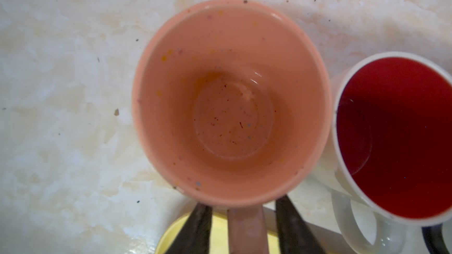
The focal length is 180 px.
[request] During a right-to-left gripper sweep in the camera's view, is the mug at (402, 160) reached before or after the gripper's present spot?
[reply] Before
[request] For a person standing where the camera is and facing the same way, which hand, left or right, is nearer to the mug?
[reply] Right
